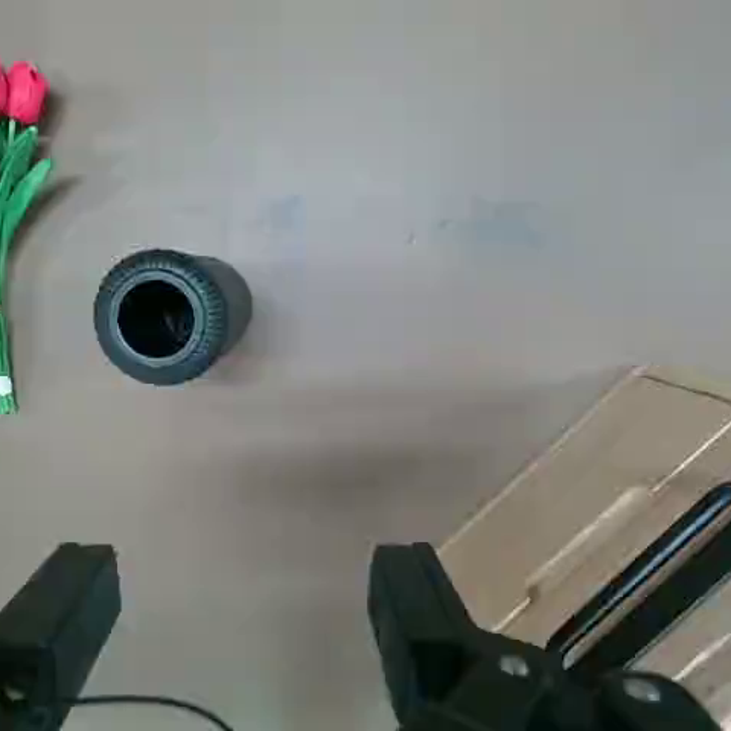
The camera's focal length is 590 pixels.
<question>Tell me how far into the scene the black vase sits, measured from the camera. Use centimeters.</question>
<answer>The picture puts the black vase at a depth of 46.5 cm.</answer>
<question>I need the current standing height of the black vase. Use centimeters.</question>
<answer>In this pose, the height of the black vase is 20.0 cm.</answer>
